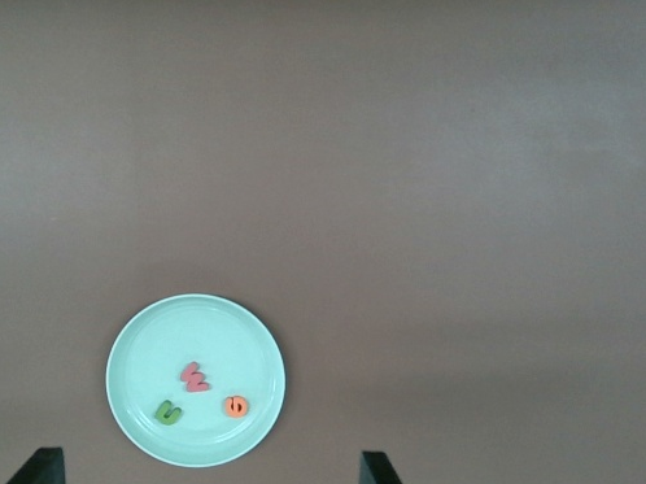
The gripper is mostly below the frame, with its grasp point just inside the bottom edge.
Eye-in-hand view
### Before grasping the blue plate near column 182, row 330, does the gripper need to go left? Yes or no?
yes

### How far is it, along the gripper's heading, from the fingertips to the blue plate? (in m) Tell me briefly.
The blue plate is 0.403 metres ahead.

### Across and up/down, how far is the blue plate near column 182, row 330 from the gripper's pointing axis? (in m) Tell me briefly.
You'd move 0.062 metres left and 0.044 metres down.

